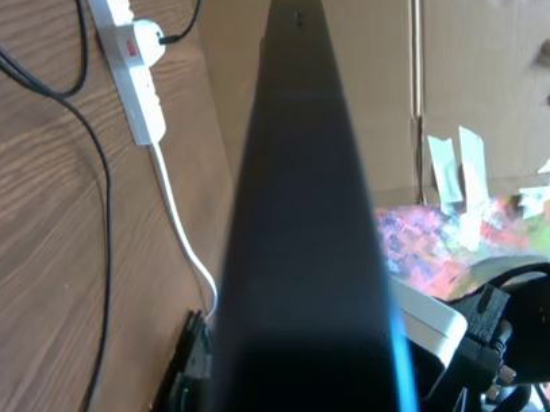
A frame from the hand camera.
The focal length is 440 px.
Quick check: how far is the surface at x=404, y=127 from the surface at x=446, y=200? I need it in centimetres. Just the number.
21.5
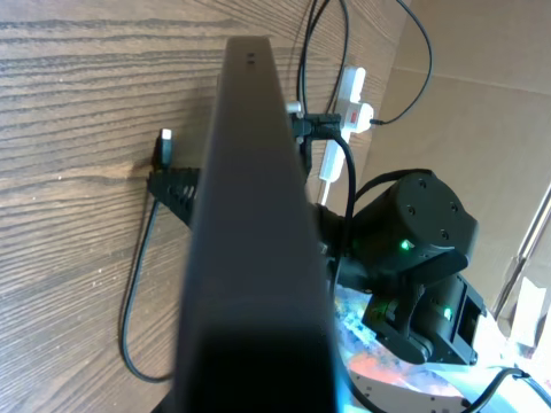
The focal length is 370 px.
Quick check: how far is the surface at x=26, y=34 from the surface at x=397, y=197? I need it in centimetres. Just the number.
23.3
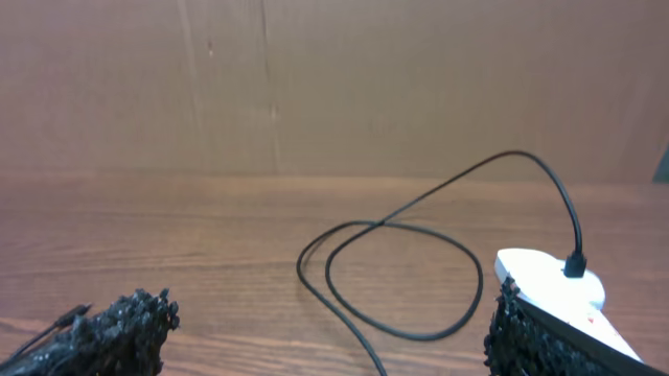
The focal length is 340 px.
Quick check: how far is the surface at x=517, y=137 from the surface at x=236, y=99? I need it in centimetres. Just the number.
49.8
